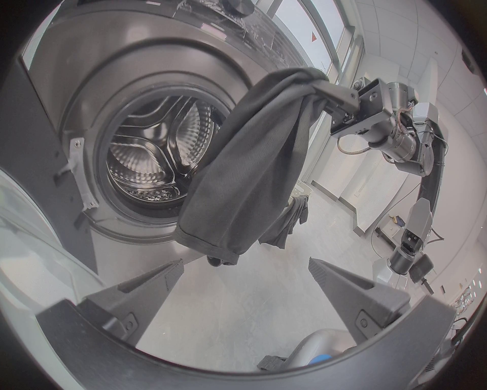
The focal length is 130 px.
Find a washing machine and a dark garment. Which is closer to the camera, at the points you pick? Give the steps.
Washing machine: at (148, 117), depth ~ 33.8 cm
Dark garment: at (276, 234), depth ~ 70.3 cm
Compare the depths: 33.8 < 70.3
Closer to the camera: washing machine
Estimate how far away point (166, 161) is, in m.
0.488
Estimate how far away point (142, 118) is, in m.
0.329
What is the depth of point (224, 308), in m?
0.418
